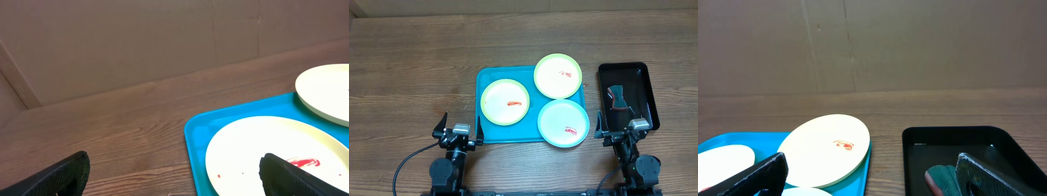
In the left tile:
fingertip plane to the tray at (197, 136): 19.8cm.
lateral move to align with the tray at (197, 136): Right by 4.1cm.
